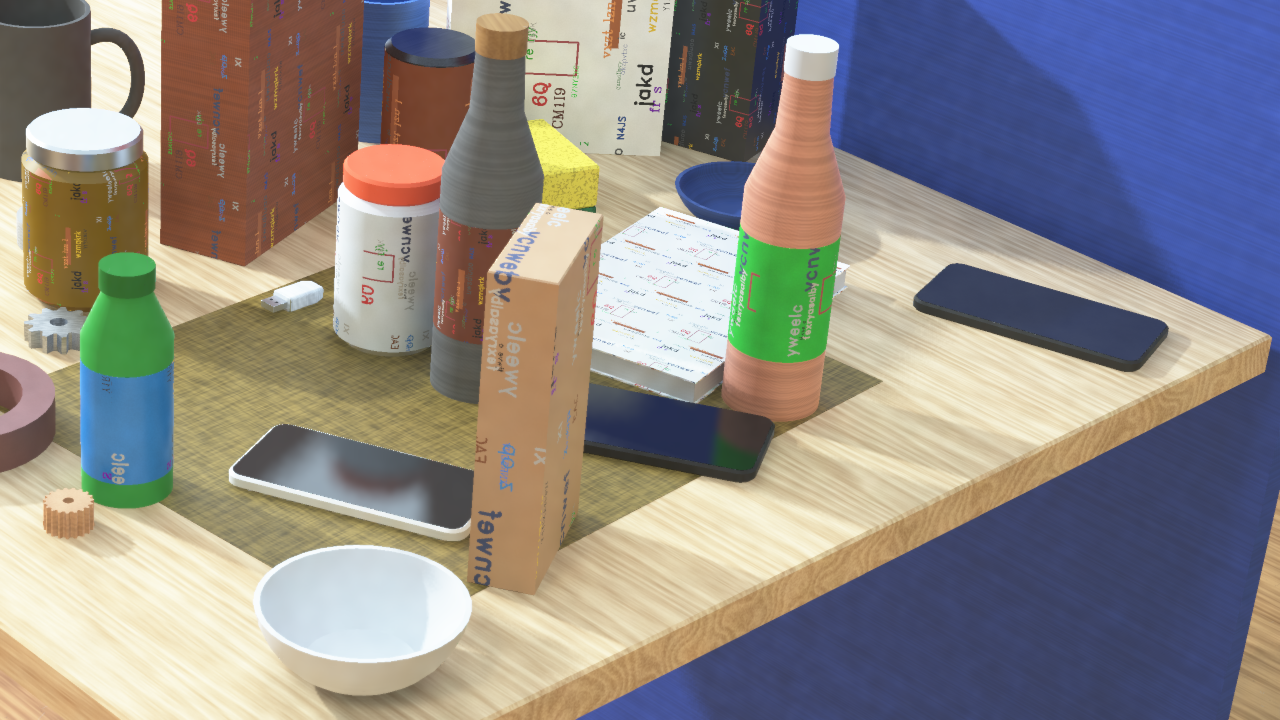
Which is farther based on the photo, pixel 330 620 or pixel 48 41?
pixel 48 41

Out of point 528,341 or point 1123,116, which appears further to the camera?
point 1123,116

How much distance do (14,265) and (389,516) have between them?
393 mm

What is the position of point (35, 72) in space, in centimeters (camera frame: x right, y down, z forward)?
(-40.5, -19.3, 180.9)

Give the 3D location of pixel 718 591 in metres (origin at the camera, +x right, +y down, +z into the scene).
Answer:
(0.042, 0.124, 1.451)

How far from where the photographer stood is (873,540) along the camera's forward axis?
1527mm

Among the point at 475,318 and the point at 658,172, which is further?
the point at 658,172

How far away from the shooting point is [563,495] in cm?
145.9

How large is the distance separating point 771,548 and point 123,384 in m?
0.364

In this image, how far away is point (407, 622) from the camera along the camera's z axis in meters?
1.378

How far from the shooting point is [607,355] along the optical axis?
65.26 inches

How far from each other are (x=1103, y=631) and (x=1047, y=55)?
1.417ft

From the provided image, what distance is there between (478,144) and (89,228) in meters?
0.265

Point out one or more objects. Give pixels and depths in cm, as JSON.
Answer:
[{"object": "plug", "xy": [294, 297], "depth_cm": 170.0}, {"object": "gear", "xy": [68, 513], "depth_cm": 143.4}]

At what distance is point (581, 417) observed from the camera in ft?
4.821

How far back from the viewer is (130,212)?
166.0 cm

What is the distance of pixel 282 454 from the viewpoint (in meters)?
1.525

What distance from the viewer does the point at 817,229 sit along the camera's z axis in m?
1.573
